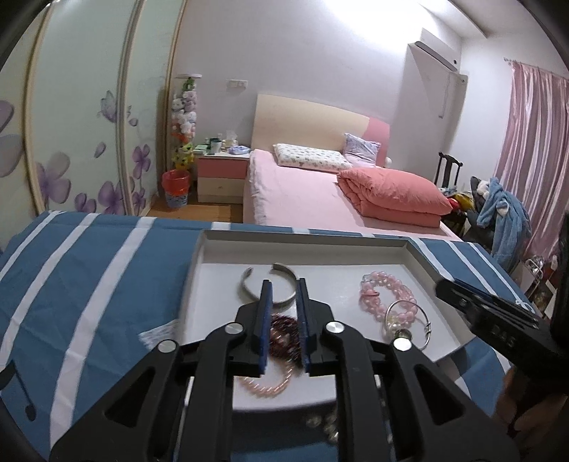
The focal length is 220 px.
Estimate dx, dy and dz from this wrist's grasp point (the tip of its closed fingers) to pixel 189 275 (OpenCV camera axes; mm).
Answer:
(-91, 8, 66)

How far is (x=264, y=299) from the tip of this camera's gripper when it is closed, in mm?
34

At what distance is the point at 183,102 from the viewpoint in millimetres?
1521

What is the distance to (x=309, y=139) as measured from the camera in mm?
2015

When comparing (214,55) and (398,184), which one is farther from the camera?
(214,55)

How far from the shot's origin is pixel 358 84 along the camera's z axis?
1821mm

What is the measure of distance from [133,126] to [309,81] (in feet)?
5.297

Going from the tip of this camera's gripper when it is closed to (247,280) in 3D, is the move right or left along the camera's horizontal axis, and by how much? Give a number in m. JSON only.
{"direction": "left", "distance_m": 0.041}

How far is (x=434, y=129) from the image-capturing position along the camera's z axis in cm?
217.7

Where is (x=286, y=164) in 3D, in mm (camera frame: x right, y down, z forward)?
(21, -532, 1694)

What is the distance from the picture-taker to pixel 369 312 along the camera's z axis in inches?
9.04

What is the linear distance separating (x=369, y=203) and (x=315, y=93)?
138.7 cm

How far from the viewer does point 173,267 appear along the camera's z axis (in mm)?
243

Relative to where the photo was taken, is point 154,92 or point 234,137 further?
point 234,137

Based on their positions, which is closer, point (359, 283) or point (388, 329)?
point (388, 329)

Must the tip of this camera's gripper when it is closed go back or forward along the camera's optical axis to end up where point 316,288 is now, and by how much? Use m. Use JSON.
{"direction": "forward", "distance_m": 0.124}

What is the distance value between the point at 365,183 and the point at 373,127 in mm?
1289

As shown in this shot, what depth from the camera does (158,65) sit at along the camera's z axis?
3.905 ft

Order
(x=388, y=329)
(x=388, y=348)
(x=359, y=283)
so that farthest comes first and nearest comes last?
(x=359, y=283) > (x=388, y=329) > (x=388, y=348)

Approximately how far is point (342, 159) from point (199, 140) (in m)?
1.374

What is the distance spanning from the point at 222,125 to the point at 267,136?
1.485 ft

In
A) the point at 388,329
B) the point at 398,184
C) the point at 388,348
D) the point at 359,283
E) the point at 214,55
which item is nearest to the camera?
the point at 388,348

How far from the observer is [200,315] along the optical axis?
194 millimetres

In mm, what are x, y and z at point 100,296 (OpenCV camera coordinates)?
(-205, 74, 173)

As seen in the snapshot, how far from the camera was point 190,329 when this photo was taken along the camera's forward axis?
0.171m

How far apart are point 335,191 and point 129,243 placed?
53.28 inches

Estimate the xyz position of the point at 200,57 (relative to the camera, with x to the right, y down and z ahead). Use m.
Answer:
(-0.778, -1.619, 1.458)
